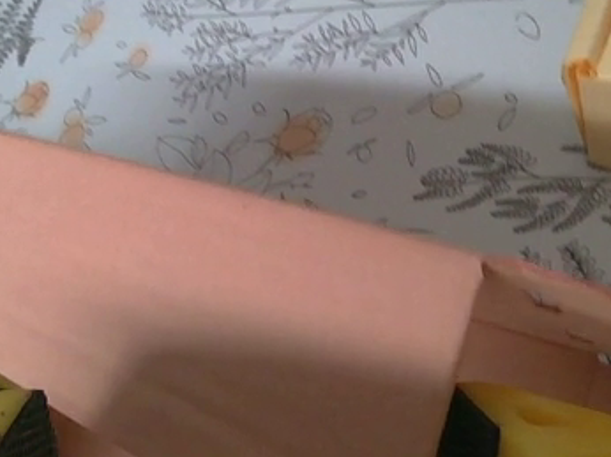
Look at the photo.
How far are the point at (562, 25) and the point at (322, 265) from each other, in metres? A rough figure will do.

0.15 m

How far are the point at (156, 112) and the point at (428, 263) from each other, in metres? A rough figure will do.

0.19 m

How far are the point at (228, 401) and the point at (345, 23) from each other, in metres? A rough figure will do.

0.17 m

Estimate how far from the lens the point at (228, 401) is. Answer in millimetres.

93 mm

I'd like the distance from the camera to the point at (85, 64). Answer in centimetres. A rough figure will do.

29 cm

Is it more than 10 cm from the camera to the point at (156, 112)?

yes

